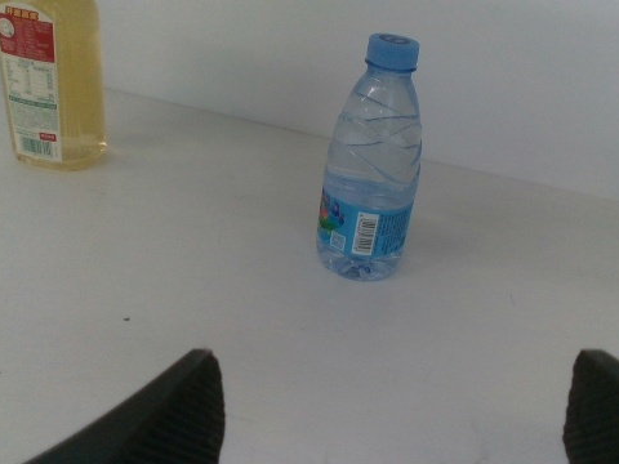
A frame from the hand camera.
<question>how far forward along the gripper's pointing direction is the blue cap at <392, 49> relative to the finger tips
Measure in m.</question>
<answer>approx. 0.266 meters</answer>
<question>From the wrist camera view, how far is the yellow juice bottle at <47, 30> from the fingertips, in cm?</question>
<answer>approx. 41.8 centimeters</answer>
